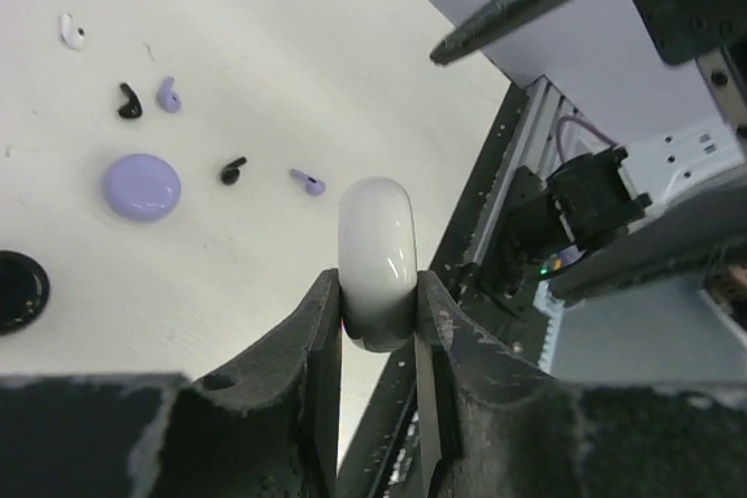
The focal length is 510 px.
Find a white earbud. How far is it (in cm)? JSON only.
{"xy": [72, 34], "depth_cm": 37.5}
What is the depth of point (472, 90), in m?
0.648
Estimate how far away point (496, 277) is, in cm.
51.8
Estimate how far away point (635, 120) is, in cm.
75.7
